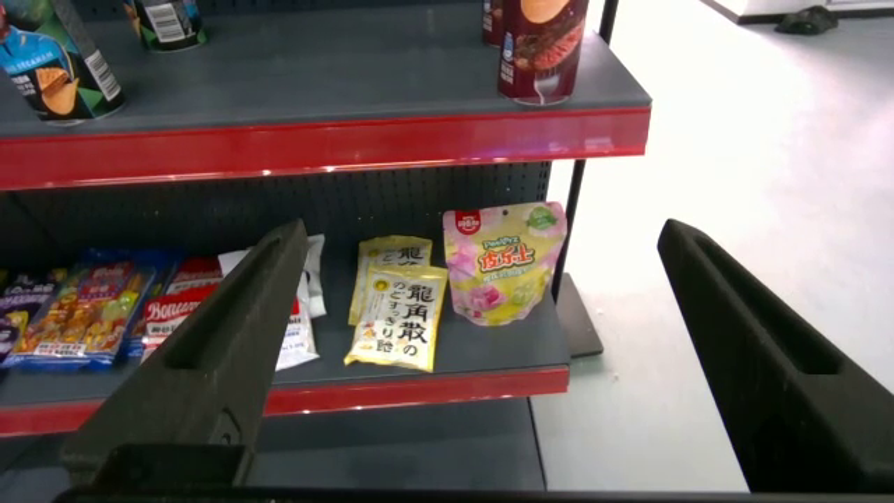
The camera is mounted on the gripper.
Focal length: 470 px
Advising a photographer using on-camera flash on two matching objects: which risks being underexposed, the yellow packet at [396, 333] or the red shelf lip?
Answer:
the yellow packet
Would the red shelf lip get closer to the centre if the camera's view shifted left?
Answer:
yes
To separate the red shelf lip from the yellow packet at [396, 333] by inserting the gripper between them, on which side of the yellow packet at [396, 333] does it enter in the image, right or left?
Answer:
left
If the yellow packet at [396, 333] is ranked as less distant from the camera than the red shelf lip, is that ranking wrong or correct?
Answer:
wrong
